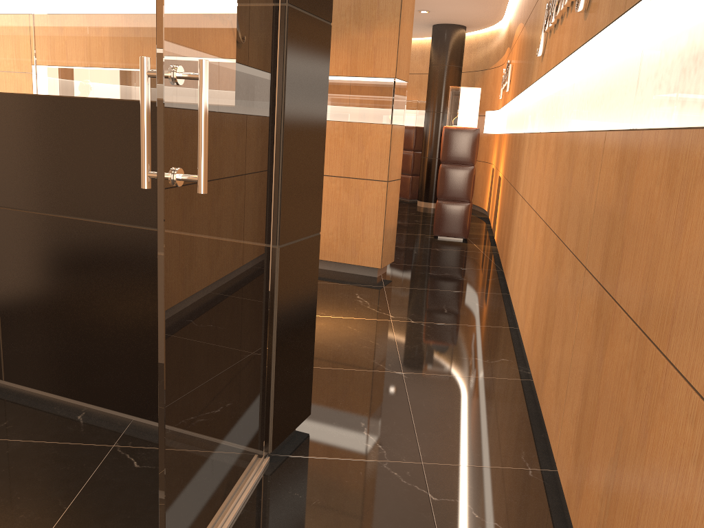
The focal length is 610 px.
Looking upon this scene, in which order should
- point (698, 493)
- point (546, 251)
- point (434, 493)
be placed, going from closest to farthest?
1. point (698, 493)
2. point (434, 493)
3. point (546, 251)

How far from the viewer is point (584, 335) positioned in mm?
2237

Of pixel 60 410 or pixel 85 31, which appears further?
pixel 60 410

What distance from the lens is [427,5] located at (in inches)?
372

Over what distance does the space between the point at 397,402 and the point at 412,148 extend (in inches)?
376

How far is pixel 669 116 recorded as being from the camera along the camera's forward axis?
1550 mm

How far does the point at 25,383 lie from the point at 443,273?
13.7 ft

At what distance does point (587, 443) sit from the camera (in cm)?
202

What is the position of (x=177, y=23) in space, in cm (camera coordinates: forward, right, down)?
(143, -41, -57)

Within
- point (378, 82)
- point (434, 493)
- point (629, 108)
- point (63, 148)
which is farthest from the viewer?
point (378, 82)

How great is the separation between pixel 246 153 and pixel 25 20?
1393 millimetres

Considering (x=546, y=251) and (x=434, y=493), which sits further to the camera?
(x=546, y=251)

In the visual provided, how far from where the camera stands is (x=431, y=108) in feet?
37.0

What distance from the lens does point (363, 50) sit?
5.50m

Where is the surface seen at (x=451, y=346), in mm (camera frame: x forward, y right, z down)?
(4115, 671, 559)

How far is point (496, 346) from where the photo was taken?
4.17 m

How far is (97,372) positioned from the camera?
281 cm

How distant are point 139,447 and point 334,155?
371 cm

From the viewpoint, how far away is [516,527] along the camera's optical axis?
7.38ft

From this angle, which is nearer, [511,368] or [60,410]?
[60,410]

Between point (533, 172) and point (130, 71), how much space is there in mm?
2932

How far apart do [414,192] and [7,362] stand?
10.1 meters

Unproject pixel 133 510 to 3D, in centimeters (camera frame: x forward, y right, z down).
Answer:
(221, -79, 89)
